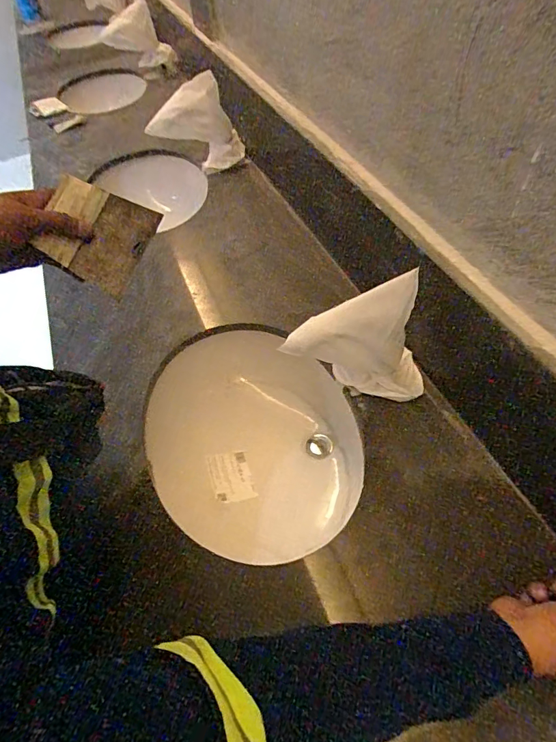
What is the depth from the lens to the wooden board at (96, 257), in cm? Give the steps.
Edges: (46, 207), (142, 256)
True size across the view ≈ 10.9 cm
Size in pixels = √((142 − 46)² + (256 − 207)²) = 108 px
Focal length ≈ 430 px
Distance = focal length × true size ÷ size in pixels = 430 × 10.9 ÷ 108 = 43.4 cm
